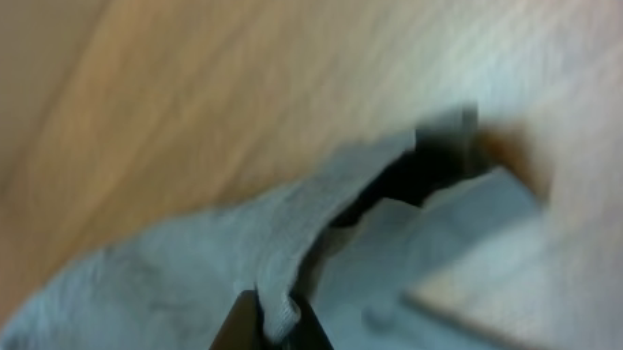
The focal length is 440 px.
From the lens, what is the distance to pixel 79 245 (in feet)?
1.726

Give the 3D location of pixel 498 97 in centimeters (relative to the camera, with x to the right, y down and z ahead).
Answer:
(11.8, -5.0, 29.0)

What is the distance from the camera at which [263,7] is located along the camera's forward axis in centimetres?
36.9

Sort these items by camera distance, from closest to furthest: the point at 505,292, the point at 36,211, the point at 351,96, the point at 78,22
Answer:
the point at 505,292
the point at 351,96
the point at 78,22
the point at 36,211

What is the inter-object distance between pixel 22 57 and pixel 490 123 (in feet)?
1.547

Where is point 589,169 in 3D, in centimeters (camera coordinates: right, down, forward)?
(16.0, -0.4, 27.1)

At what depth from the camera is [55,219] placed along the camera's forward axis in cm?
55.0

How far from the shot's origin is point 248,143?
388 millimetres

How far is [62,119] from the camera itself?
1.732 feet

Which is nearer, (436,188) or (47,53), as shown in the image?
(436,188)

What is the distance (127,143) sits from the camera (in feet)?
1.538

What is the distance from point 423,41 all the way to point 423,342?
21.1 centimetres

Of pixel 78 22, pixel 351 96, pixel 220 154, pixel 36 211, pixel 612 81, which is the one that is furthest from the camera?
pixel 36 211

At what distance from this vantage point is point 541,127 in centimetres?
28.1

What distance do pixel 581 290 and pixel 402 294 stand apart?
10.8 cm

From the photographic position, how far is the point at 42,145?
553mm

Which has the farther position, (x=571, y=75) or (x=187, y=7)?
(x=187, y=7)

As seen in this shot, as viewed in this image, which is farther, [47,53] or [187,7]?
[47,53]

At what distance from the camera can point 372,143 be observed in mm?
330

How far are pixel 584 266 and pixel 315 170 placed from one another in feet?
0.606

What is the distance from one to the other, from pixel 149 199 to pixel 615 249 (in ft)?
1.291

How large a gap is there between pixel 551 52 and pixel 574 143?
0.056 m

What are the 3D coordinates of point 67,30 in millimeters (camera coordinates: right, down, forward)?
(-274, -162, 464)
